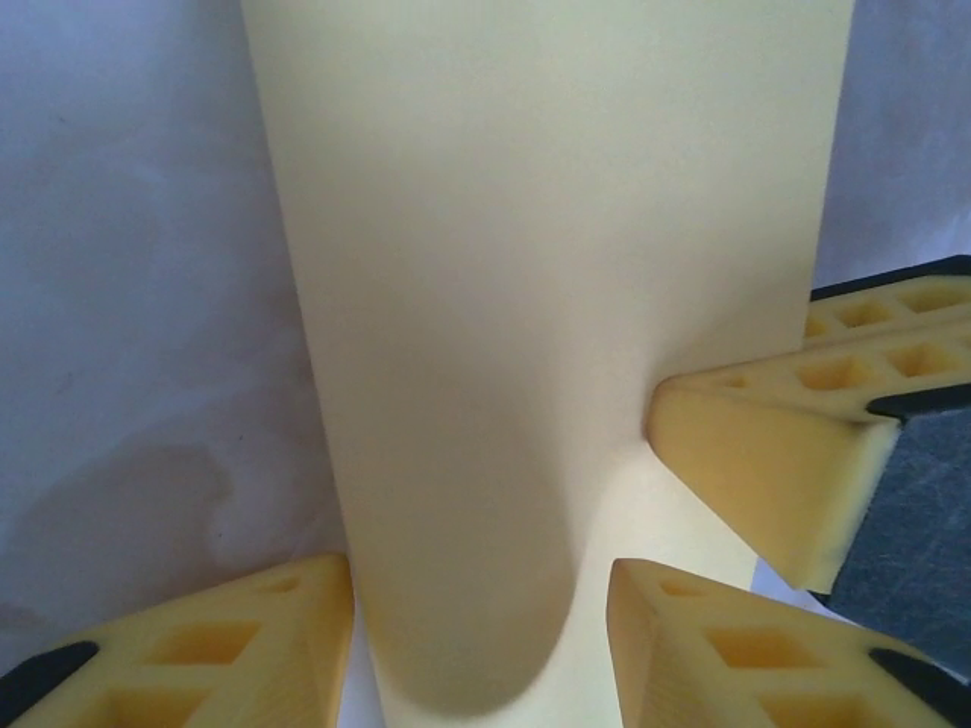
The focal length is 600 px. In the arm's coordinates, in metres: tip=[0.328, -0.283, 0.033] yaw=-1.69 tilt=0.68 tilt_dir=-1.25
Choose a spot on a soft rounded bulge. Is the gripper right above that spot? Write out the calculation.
Soft rounded bulge: pixel (486, 457)
Where the gripper would land: (468, 577)
Gap right in the picture ≈ 0.003 m
Gap up in the picture ≈ 0.020 m
Picture right, in the arm's axes = (cos(yaw), sin(yaw)) = (cos(-1.69), sin(-1.69)) = (-0.119, -0.993)
Picture up, in the arm's axes = (-sin(yaw), cos(yaw)) = (0.993, -0.119)
Move = gap right * picture right + gap up * picture up = 0.003 * (-0.119, -0.993) + 0.020 * (0.993, -0.119) = (0.020, -0.005) m
New position = tip + move = (0.328, -0.283) + (0.020, -0.005) = (0.348, -0.288) m
Length of the move = sqrt(0.020^2 + (-0.005)^2) = 0.021 m
Lined up (within 0.02 m)? 0.021 >= 0.02, so no
